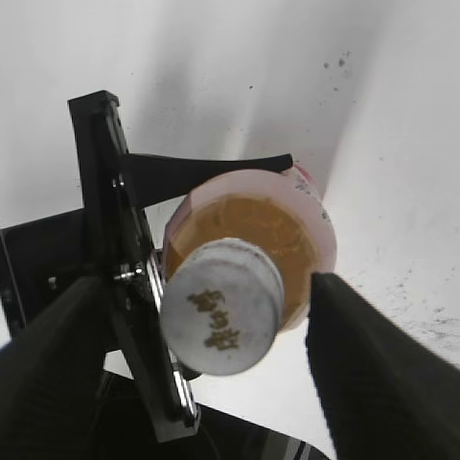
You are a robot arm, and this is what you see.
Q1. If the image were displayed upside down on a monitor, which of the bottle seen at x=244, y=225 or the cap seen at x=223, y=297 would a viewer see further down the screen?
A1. the bottle

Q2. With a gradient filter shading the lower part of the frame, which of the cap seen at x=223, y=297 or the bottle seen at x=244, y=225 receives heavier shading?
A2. the cap

